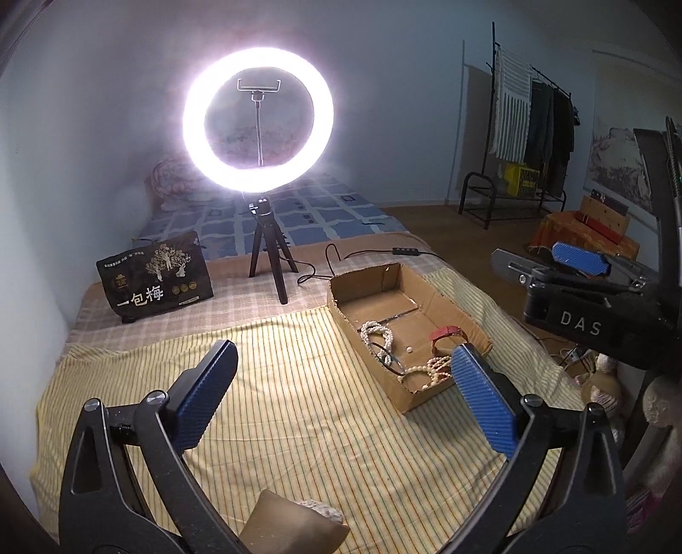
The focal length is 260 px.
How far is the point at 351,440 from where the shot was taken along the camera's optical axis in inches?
10.91

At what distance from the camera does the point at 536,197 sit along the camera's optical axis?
190.9 cm

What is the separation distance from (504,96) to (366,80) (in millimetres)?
1047

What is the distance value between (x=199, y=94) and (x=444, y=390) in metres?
0.58

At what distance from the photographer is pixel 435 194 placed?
83.27 inches

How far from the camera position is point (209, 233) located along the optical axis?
0.80m

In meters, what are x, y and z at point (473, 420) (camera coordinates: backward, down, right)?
(-0.289, 0.211, 0.184)

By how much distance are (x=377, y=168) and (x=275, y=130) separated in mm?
1581

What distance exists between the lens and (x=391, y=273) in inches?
20.50

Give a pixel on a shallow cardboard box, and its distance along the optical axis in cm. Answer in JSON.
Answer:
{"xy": [445, 302], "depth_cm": 42.6}

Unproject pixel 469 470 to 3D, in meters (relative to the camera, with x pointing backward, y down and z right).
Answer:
(-0.225, 0.250, 0.159)

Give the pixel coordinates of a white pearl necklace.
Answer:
(377, 335)

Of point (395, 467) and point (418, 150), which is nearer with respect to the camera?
point (395, 467)

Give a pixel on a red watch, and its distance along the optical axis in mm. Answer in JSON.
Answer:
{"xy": [446, 335], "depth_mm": 351}

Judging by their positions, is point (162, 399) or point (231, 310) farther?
point (231, 310)

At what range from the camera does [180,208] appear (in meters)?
1.02

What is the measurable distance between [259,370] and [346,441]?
16.8 cm

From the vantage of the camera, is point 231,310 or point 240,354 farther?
point 231,310

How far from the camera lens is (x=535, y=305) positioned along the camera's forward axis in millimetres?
91

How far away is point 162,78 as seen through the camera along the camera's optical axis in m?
0.82
